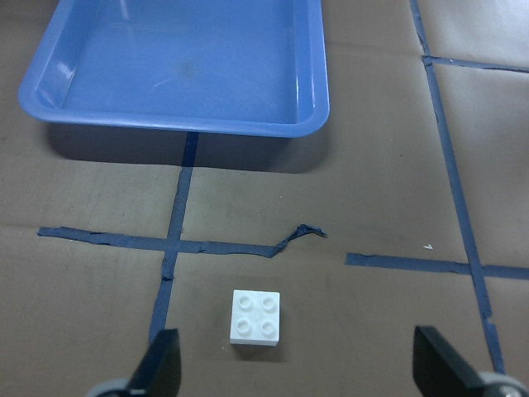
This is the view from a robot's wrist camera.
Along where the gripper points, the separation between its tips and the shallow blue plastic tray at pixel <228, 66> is 24.9 cm.
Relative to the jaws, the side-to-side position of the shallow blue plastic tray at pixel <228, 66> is 5.2 cm to the left.
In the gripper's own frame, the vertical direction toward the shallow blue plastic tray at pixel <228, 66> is up.
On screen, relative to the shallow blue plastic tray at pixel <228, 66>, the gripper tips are lower.
